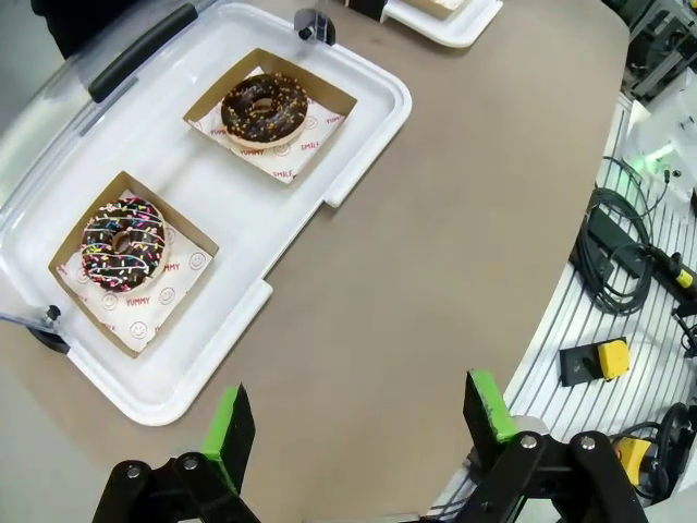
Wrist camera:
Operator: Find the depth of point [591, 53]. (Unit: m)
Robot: 0.543 m
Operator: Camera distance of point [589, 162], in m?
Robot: 0.472 m
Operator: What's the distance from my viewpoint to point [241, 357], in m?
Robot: 0.354 m
